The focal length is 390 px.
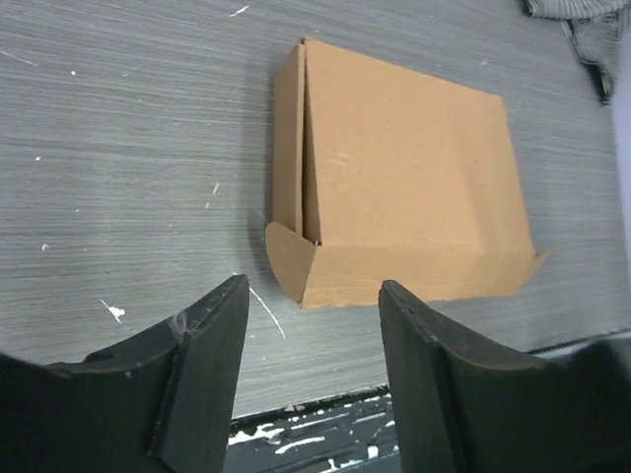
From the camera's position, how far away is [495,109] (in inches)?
16.73

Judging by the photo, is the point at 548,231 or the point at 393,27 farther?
the point at 548,231

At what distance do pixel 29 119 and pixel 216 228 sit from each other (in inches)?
6.19

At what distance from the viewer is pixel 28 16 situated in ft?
0.94

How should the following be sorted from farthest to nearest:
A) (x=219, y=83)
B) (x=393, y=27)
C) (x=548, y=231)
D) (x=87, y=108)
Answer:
(x=548, y=231) → (x=393, y=27) → (x=219, y=83) → (x=87, y=108)

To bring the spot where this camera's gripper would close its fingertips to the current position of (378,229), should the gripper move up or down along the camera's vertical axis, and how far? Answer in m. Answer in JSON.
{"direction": "up", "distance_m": 0.024}

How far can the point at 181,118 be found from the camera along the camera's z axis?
1.087ft

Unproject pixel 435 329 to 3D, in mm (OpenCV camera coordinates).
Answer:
(29, 22, 93)

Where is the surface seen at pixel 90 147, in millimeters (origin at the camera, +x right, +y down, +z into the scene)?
(-175, -71, 298)

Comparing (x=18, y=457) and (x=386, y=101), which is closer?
(x=18, y=457)

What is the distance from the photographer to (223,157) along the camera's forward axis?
345 mm

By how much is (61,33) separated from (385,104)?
26.7cm

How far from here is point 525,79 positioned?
1.834 ft

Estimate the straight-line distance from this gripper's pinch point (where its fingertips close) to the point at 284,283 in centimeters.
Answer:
17.4

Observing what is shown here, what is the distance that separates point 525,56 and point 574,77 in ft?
0.41

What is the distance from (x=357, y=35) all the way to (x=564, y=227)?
16.28 inches

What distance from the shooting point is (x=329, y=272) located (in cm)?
29.9

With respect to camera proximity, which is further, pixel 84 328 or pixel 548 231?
pixel 548 231

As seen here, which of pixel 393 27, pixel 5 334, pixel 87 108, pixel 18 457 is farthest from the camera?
pixel 393 27

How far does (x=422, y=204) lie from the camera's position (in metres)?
0.34

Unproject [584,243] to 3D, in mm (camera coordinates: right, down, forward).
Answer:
(416, 9, 594)

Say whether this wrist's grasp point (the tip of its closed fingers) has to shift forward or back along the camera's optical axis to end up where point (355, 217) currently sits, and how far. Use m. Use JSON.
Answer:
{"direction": "forward", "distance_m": 0.155}

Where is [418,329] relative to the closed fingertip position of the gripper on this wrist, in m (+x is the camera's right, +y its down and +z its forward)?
(0.027, 0.005, -0.056)

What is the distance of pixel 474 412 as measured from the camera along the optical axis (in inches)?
2.38

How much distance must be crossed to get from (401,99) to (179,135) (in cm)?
20.3

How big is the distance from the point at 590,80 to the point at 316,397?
680 millimetres

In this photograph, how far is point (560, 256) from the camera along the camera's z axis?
56.3 cm
